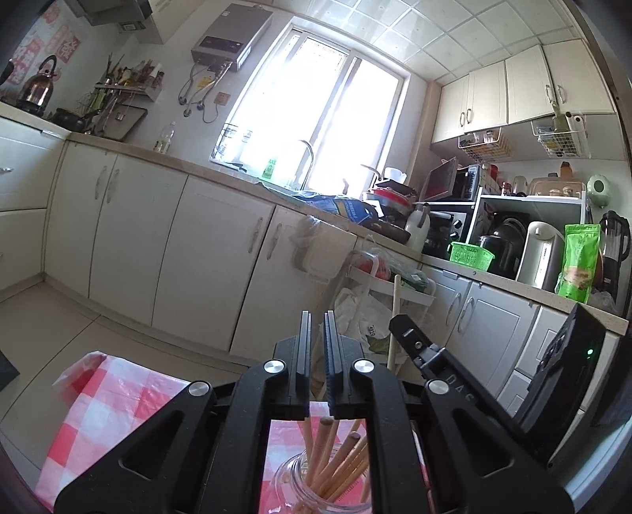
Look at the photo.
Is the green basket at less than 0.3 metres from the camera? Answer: no
